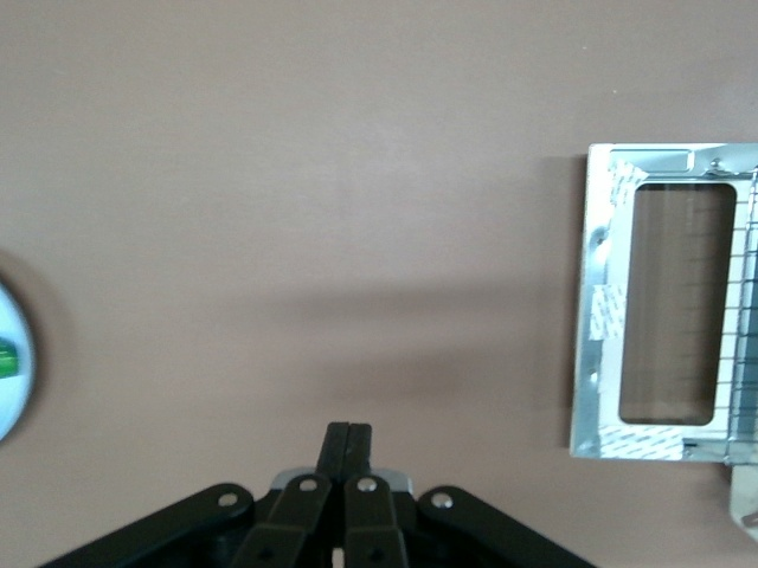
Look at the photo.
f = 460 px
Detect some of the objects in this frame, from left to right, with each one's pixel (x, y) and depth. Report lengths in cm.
green object: [8, 353]; 43.6 cm
silver metal frame: [615, 172]; 39.6 cm

